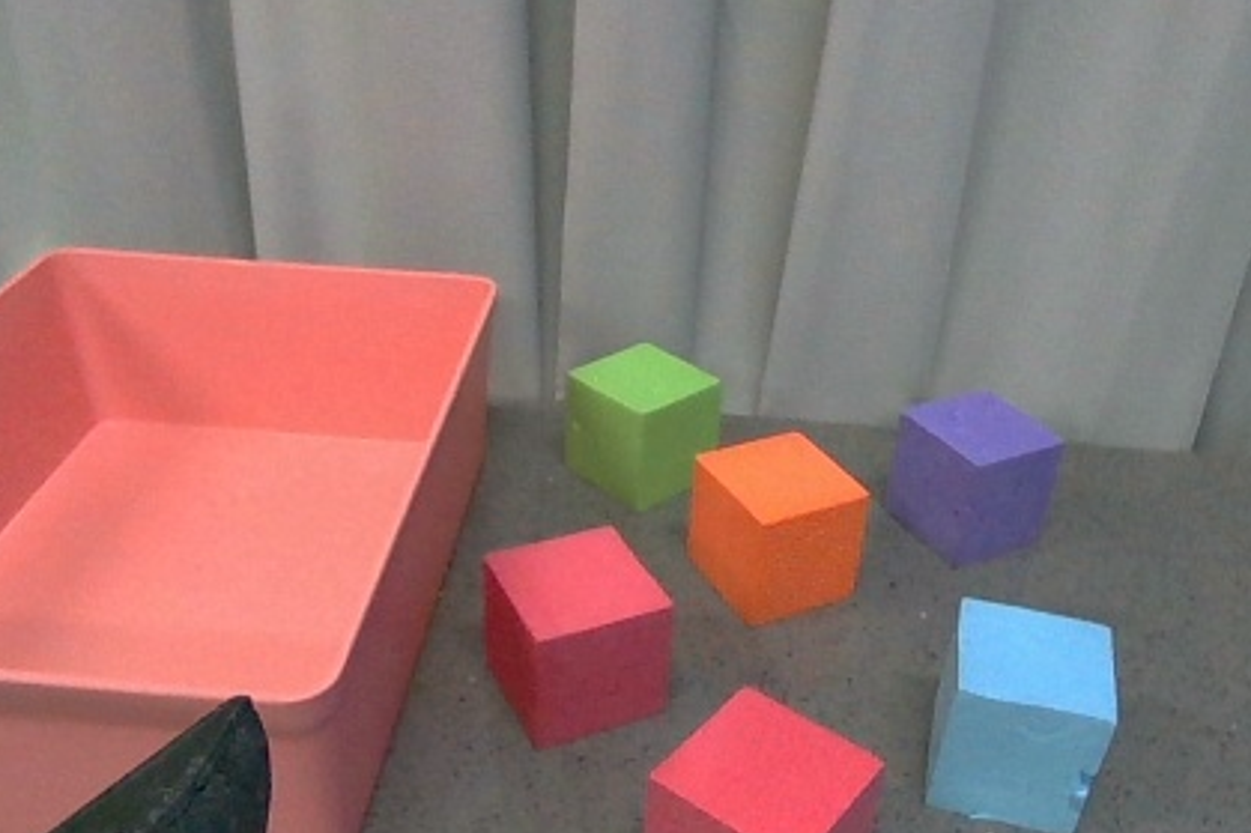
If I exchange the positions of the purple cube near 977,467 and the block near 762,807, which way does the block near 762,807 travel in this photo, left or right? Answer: right
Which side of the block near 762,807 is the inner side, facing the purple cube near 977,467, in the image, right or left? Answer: right
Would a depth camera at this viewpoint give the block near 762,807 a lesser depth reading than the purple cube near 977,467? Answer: yes
